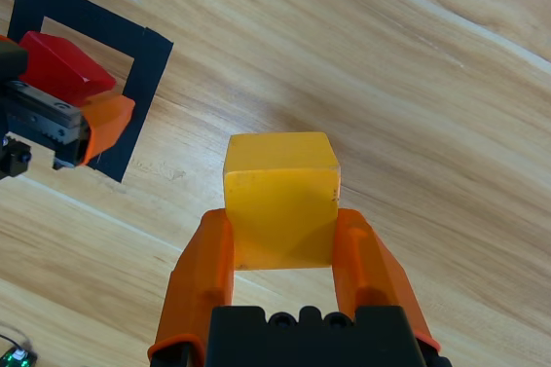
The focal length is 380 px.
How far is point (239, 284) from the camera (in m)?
0.288
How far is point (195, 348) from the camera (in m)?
0.090
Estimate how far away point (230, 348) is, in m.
0.073
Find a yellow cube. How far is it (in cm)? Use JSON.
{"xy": [280, 176], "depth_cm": 12.6}
